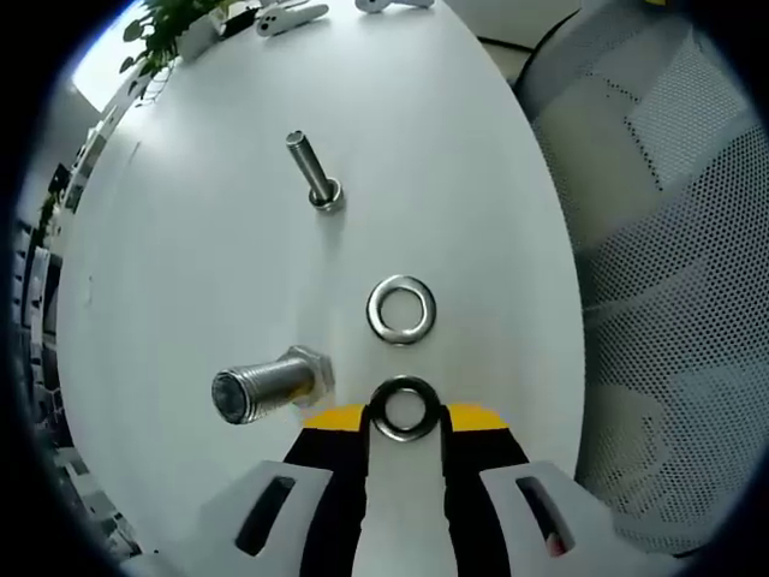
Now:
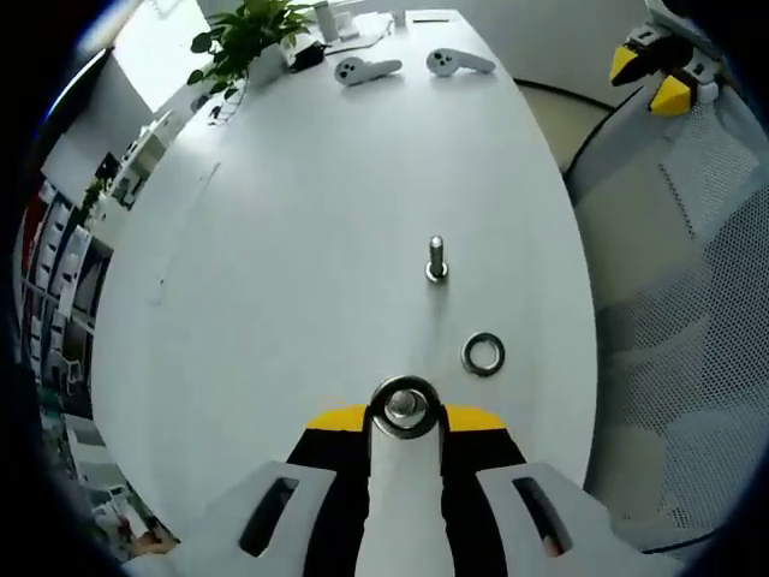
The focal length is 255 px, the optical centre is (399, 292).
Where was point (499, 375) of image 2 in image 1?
[430, 343]
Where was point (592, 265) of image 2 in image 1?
[561, 190]
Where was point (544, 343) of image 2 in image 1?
[501, 291]
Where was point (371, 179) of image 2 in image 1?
[273, 115]
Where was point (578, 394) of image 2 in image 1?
[558, 365]
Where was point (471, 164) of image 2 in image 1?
[393, 82]
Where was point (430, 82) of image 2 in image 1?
[361, 21]
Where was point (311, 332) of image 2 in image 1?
[197, 302]
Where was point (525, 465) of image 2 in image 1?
on the gripper
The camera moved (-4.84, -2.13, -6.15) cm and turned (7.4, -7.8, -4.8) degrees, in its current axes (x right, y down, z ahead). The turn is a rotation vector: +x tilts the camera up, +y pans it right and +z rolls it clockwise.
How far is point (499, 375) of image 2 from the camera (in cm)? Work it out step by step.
Match in image 1: (430, 343)
Lens distortion: too large to triangulate
Estimated depth ≈ 18.9 cm
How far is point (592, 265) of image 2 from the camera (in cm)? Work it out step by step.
Match in image 1: (561, 190)
Lens distortion: too large to triangulate
Estimated depth ≈ 21.5 cm
